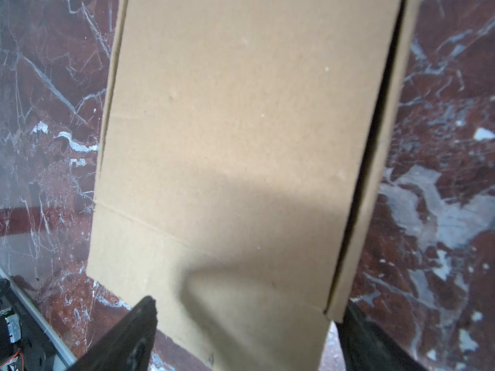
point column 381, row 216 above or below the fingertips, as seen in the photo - above
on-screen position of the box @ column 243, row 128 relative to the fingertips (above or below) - above
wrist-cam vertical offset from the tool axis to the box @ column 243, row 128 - 6.8cm up
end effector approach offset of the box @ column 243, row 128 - 2.8cm
